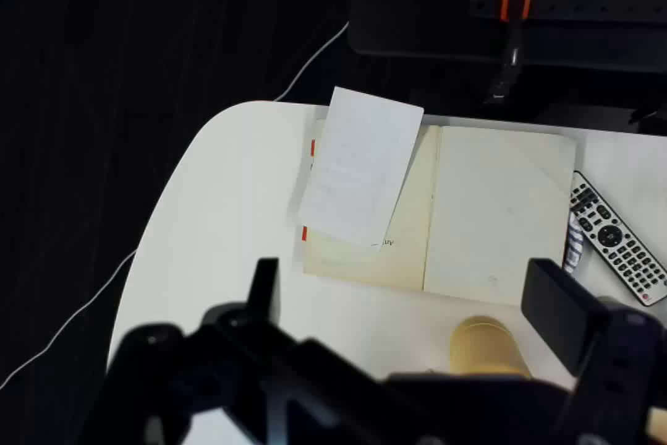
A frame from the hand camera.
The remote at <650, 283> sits 24 in from the camera.
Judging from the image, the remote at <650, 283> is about 7 in long.
